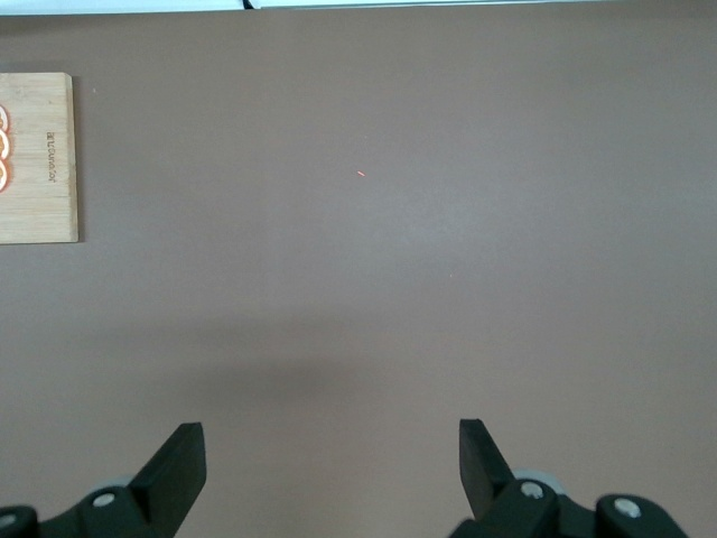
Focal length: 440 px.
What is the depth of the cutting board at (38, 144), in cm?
62.0
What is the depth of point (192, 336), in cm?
63.3
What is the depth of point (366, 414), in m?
0.64
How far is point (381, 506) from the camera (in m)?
0.64
